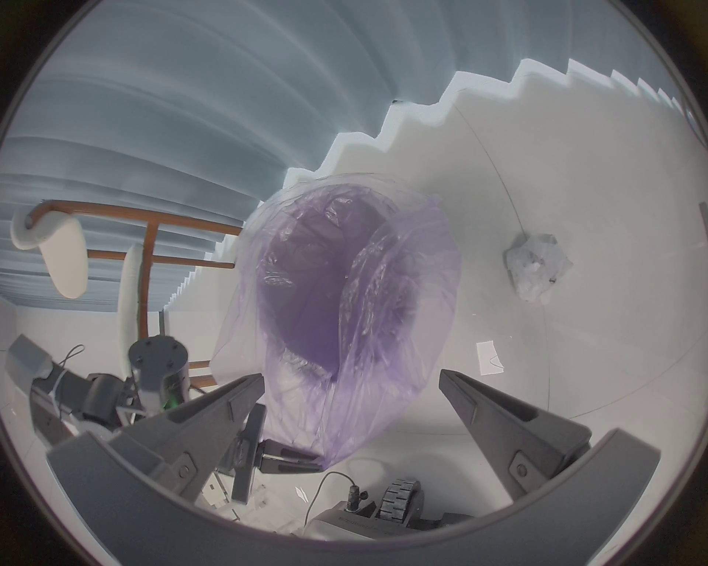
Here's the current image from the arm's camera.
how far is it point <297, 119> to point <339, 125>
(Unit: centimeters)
~14.1 cm
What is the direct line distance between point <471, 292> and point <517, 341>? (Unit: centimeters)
~12.1 cm
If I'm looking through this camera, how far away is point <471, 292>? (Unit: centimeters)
~31.7 cm
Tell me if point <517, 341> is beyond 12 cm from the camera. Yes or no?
Yes
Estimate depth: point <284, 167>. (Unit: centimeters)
~56.1 cm
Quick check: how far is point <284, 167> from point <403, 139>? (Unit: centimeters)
~39.4 cm
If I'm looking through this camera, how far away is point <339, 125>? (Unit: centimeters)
~45.5 cm
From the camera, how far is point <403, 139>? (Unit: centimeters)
~38.7 cm
